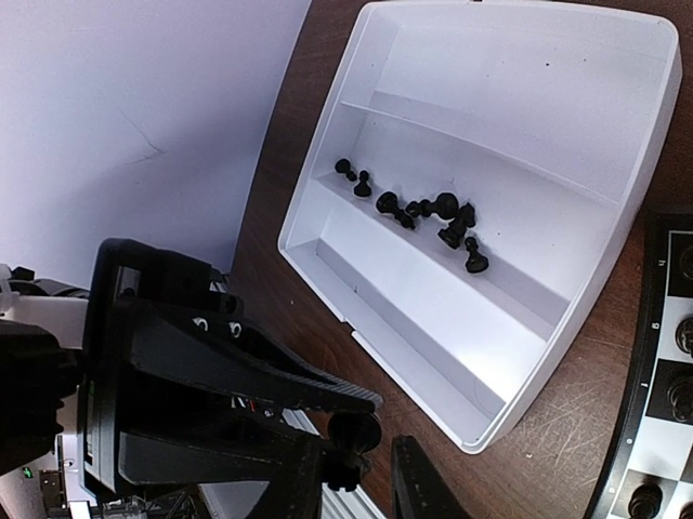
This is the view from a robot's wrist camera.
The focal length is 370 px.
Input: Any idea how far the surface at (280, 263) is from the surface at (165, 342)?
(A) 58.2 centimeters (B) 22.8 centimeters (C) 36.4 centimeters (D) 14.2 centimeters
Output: C
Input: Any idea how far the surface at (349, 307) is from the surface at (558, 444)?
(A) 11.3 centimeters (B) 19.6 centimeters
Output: B
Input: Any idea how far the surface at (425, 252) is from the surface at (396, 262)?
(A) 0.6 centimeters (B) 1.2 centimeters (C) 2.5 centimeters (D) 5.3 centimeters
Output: D
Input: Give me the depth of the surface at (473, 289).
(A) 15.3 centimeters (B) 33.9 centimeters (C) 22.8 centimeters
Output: C
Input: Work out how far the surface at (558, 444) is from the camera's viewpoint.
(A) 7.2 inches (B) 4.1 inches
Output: A
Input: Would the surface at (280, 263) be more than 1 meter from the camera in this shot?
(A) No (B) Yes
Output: A
